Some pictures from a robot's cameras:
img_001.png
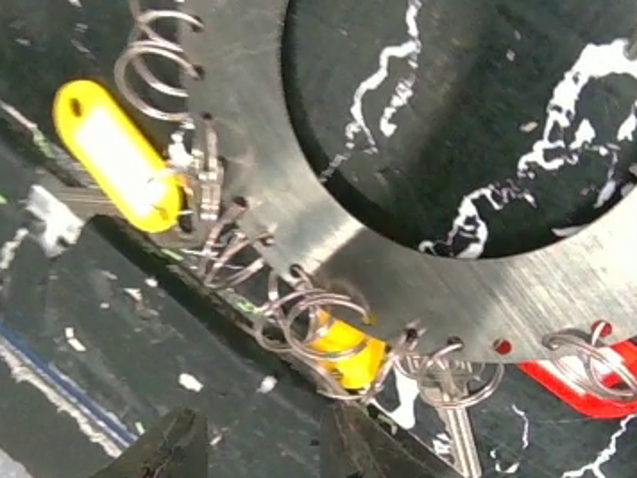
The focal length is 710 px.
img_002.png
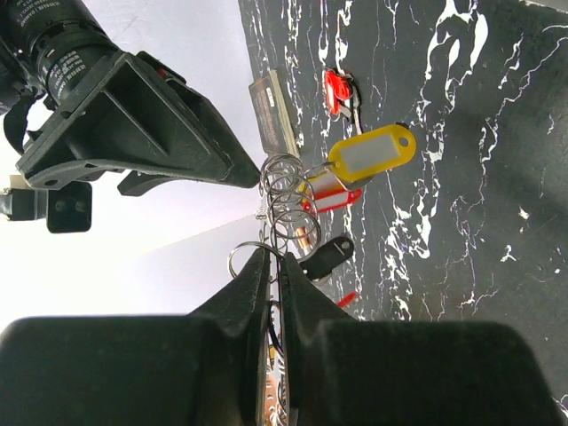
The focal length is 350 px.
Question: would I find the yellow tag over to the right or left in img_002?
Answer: right

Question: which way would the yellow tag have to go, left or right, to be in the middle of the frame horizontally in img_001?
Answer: right

